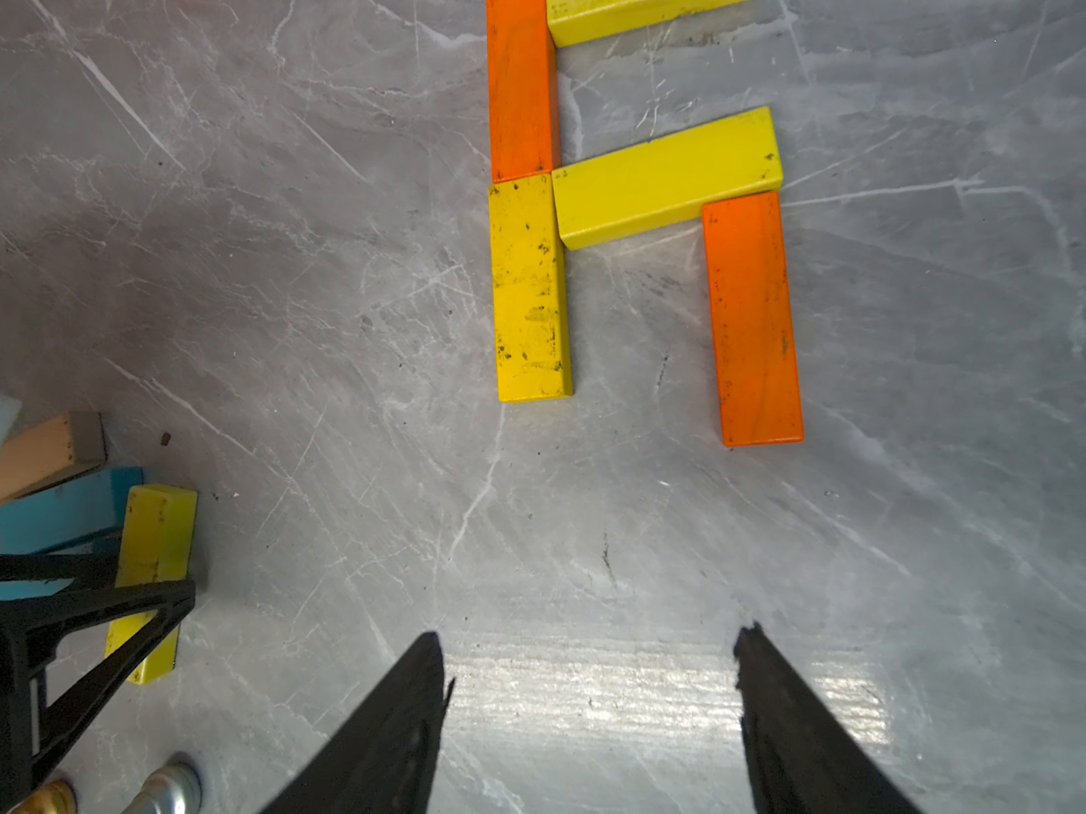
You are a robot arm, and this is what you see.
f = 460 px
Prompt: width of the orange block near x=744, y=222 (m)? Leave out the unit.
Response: 0.029

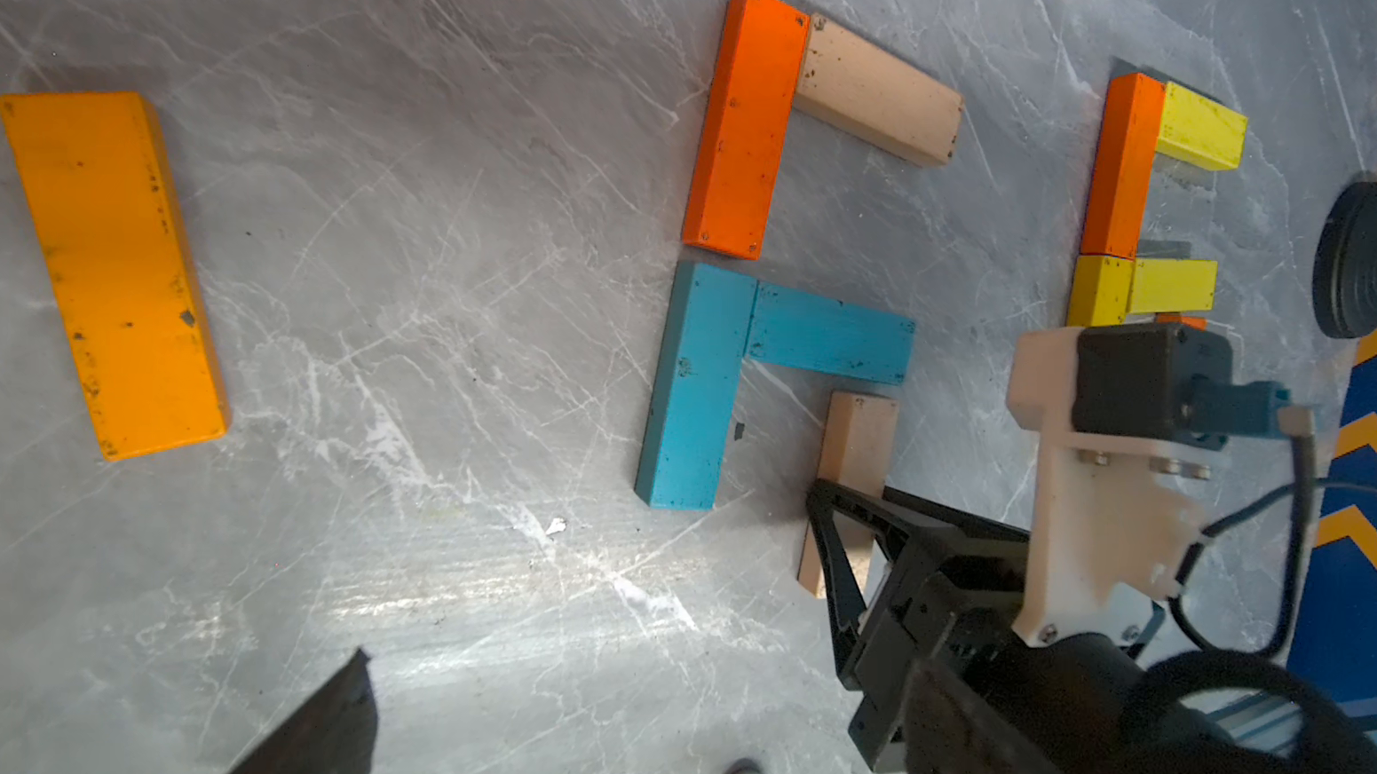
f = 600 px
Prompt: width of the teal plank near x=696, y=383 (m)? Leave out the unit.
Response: 0.033

